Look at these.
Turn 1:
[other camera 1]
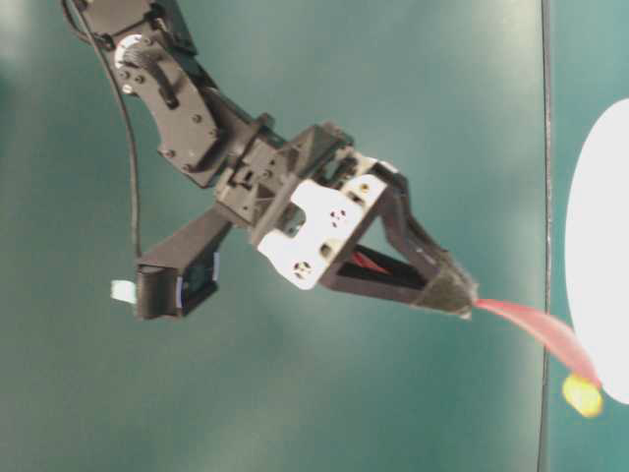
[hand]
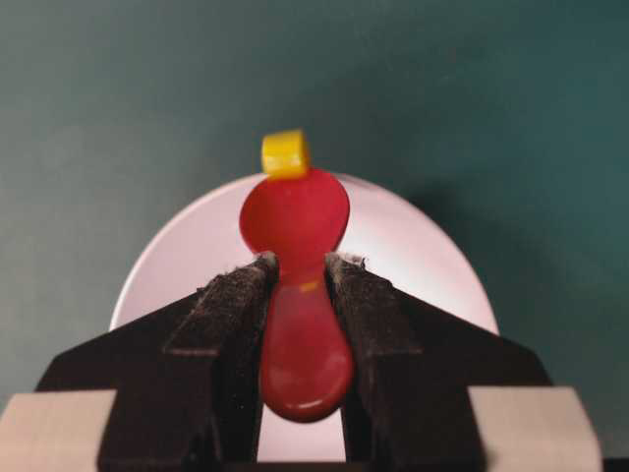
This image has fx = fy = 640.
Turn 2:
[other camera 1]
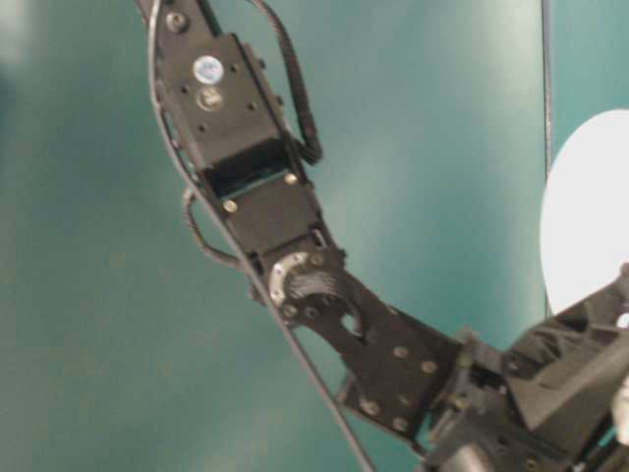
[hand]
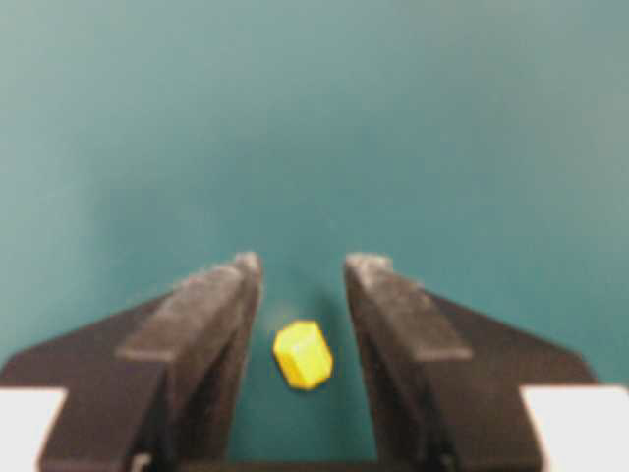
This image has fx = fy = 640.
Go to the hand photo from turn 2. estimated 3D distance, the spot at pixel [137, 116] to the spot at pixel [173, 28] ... 24 millimeters
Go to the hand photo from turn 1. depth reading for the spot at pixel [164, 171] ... 326 millimeters
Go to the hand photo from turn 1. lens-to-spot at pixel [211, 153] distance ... 322 millimeters
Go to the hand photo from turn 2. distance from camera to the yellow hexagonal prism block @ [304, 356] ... 182 millimeters
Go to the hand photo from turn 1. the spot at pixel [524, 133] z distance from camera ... 299 millimeters
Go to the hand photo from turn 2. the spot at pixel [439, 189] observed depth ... 210 millimeters
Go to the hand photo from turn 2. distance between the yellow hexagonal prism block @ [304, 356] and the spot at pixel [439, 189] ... 72 millimeters
